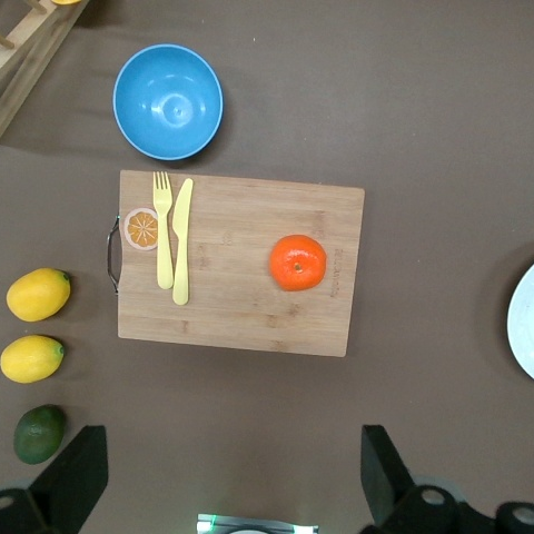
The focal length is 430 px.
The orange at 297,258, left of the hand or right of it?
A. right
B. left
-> A
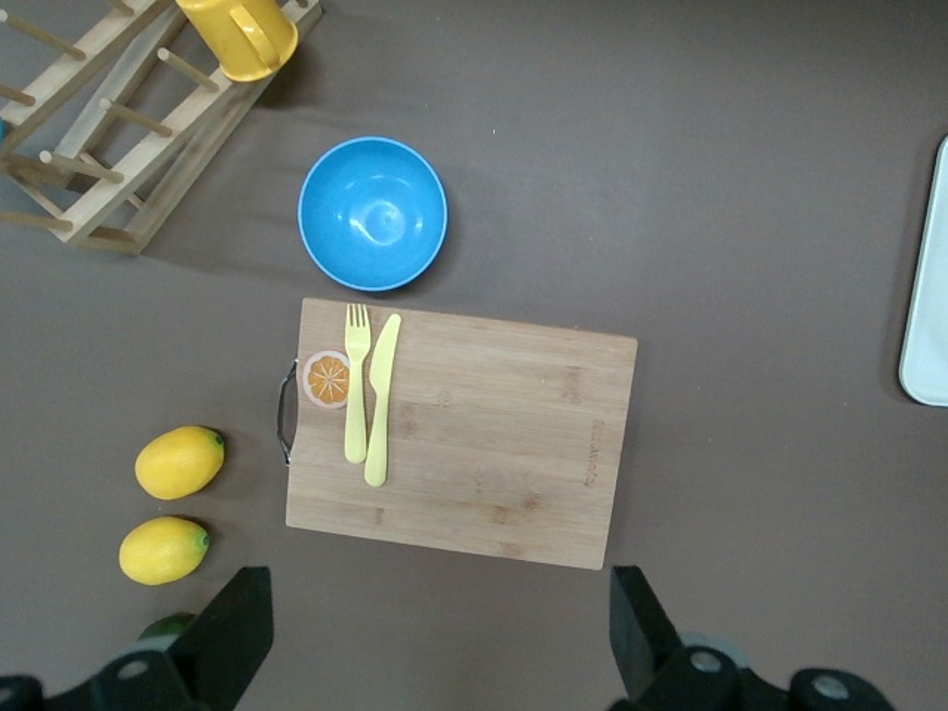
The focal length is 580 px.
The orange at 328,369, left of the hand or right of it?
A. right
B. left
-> B
